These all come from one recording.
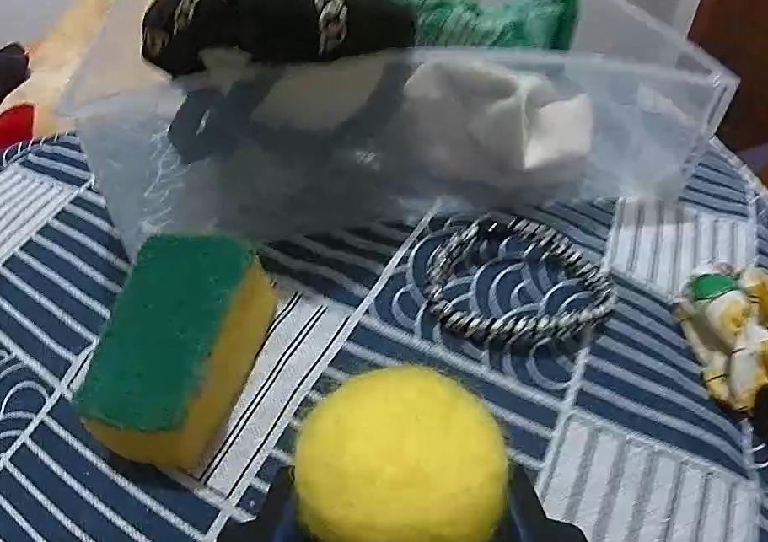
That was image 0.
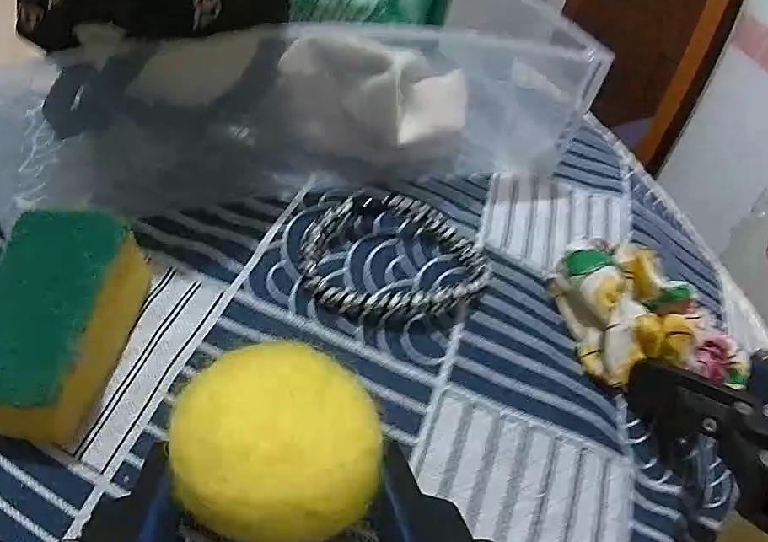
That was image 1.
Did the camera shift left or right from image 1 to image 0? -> left
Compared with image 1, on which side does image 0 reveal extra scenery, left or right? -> left
